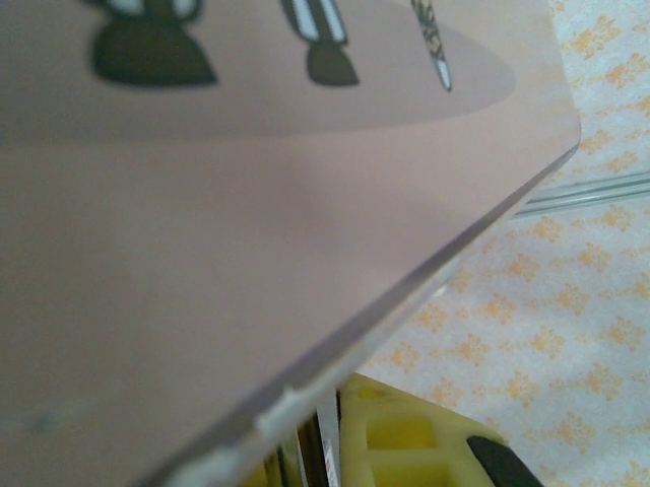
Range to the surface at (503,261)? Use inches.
30.1in, roughly.
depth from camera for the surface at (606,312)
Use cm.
Close to 67.7cm.
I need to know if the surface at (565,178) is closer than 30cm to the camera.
No.
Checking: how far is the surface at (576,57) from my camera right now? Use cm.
Around 51.9cm.
